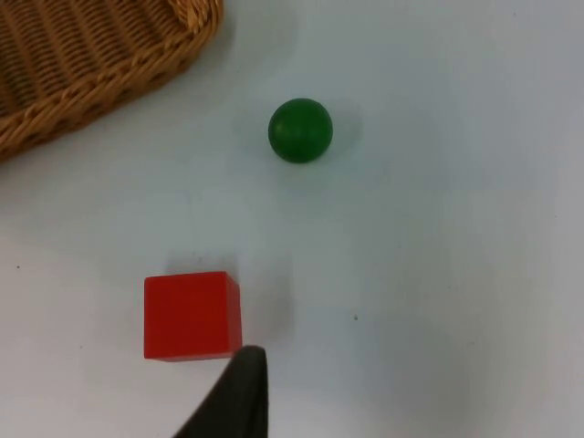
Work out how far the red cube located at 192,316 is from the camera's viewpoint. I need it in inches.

12.5

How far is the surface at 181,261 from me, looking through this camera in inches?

15.0

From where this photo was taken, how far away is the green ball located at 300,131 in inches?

14.1

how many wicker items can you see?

there's just one.

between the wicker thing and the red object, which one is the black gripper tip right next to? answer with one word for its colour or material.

red

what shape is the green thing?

it's round, like a ball.

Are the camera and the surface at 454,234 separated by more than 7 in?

yes

